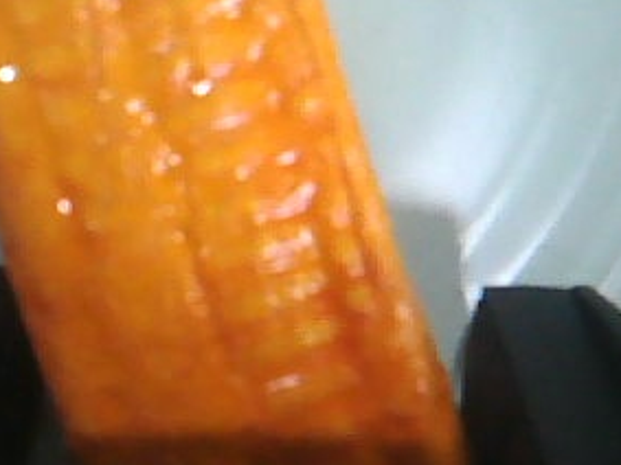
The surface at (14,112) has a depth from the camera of 86 millimetres.
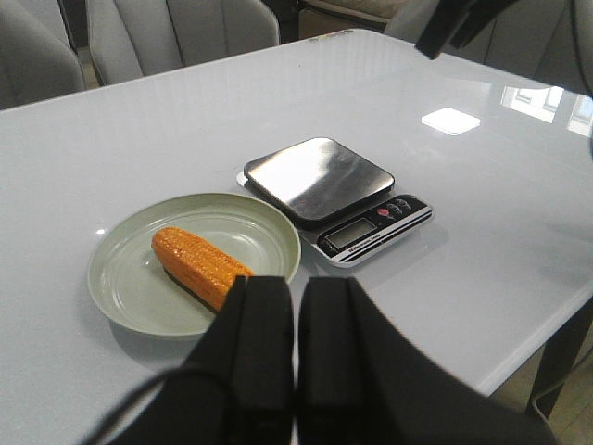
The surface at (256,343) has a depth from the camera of 85 millimetres.
